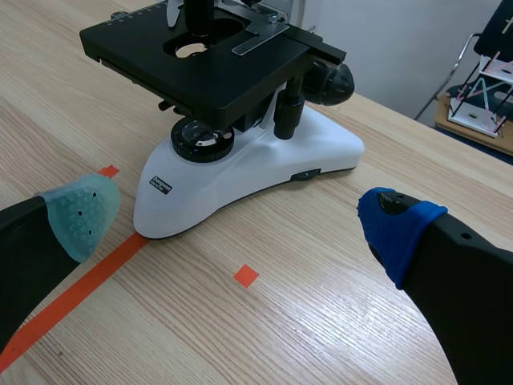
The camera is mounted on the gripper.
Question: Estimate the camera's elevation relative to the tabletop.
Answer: 30.8 centimeters

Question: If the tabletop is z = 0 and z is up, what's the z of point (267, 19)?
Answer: 19.0 centimeters

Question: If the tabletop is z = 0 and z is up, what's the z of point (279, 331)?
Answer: 0.0 centimeters

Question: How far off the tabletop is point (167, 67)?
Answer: 18.6 centimeters

